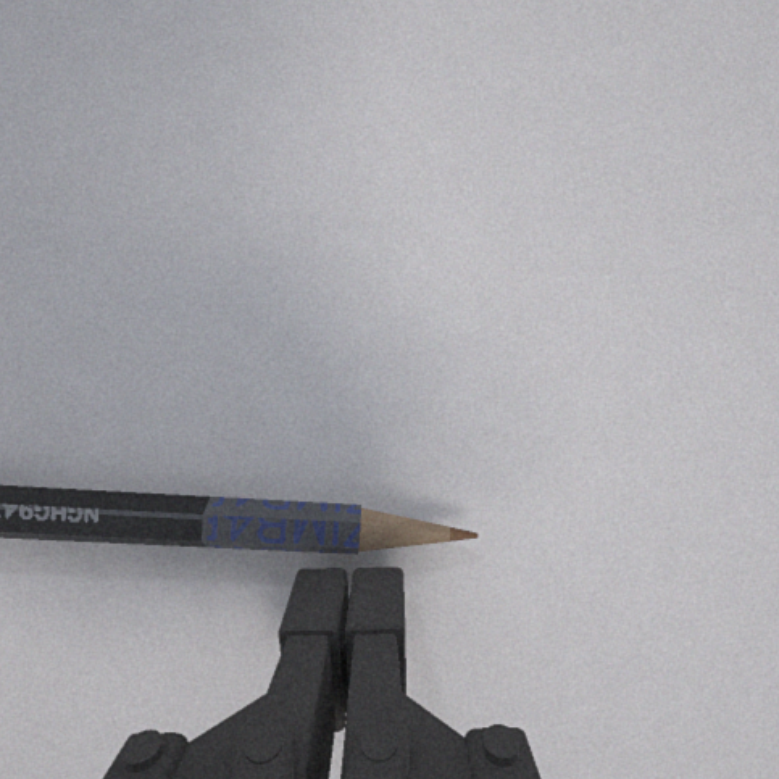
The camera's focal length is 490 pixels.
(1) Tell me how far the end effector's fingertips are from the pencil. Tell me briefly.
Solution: 4.0cm in a straight line.
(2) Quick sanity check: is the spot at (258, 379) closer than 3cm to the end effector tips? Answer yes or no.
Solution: no
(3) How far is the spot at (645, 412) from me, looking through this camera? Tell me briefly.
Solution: Roughly 11.0cm from the viewpoint.
